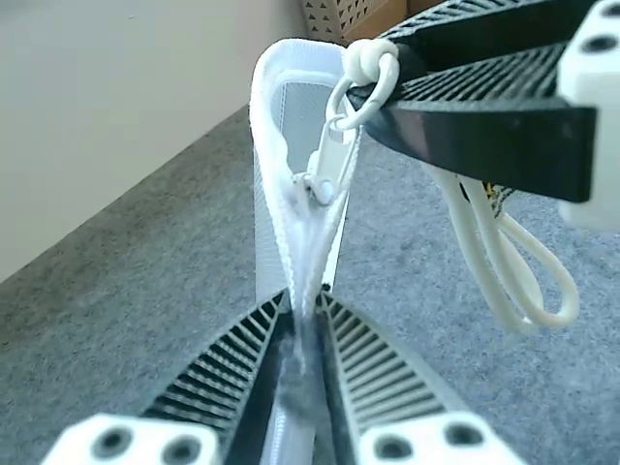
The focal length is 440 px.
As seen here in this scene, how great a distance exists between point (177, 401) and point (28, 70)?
0.560m

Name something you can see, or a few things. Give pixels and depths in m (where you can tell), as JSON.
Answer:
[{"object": "cardboard box", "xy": [339, 15], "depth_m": 0.778}, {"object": "metal slider", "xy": [329, 170]}, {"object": "white ring", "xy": [367, 73]}]

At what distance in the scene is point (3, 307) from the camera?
0.493 metres

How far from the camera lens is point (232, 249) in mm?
497

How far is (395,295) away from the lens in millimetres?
401

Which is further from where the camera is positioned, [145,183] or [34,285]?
[145,183]

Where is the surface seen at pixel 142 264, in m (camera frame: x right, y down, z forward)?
(-0.192, 0.036, 0.502)

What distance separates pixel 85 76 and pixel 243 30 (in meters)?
0.268

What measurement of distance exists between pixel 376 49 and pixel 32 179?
534 mm

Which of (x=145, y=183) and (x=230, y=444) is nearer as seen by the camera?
(x=230, y=444)

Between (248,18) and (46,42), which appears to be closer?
(46,42)

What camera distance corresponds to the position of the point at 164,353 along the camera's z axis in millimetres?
418

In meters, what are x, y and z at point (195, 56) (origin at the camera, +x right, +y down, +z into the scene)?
(-0.175, -0.265, 0.660)

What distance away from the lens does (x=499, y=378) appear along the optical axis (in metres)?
0.334

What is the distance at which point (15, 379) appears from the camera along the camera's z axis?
42.3 cm

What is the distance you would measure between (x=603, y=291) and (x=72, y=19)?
622 millimetres

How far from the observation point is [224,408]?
8.7cm

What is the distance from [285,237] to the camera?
0.452ft
